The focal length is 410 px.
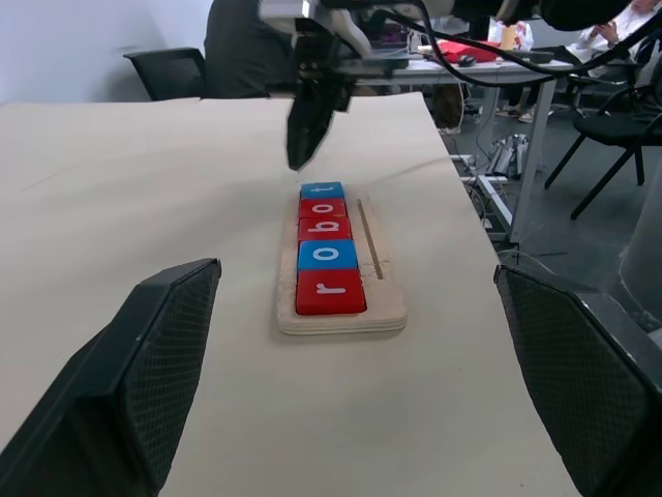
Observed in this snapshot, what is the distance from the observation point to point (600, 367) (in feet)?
0.21

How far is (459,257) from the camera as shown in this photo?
0.884 ft

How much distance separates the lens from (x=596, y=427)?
2.53 inches

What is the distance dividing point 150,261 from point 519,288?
0.25 m

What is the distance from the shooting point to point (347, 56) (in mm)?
306

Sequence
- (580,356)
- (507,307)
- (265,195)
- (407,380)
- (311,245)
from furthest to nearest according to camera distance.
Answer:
(265,195) > (311,245) > (407,380) > (507,307) > (580,356)

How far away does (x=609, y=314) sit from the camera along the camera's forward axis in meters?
0.07

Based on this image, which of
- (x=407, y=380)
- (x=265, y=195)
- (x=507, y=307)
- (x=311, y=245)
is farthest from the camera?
(x=265, y=195)

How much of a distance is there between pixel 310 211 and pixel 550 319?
9.21 inches

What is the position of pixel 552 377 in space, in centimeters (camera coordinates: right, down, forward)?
(4.2, 2.4, 7.6)

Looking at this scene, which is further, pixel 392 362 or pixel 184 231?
pixel 184 231

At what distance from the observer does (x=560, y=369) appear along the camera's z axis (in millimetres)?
74

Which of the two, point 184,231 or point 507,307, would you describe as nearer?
point 507,307

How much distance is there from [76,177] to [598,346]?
0.49 metres

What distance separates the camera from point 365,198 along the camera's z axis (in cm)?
33.7

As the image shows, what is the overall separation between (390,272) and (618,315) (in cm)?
17.3

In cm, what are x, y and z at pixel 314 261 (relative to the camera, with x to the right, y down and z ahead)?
(-0.9, 0.6, 23.9)

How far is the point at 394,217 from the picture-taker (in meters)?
0.32

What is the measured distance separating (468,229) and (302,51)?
18.0 cm

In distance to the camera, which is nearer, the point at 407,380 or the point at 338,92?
the point at 407,380

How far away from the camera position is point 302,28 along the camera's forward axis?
28.2 centimetres

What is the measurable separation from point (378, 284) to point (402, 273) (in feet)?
0.11

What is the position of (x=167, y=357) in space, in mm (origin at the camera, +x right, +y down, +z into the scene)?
(-28, 18, 70)
